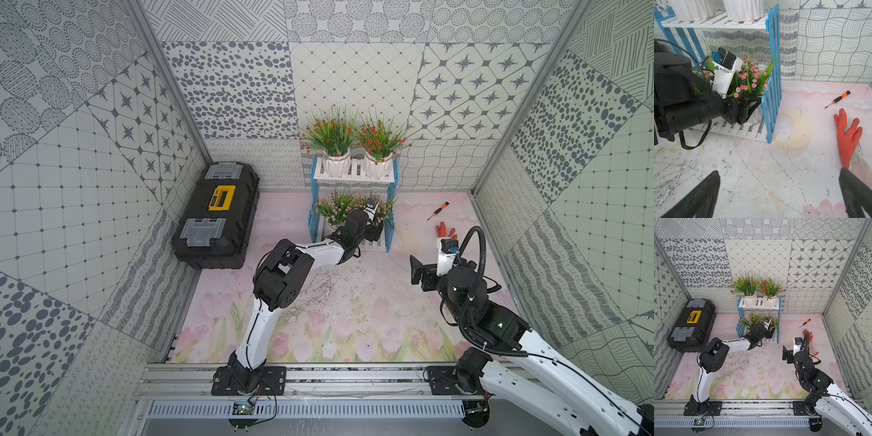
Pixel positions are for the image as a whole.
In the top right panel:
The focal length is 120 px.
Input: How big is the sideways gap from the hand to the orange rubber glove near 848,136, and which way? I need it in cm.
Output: 20.2 centimetres to the right
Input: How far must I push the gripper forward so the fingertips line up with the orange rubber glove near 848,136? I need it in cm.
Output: About 22.0 centimetres
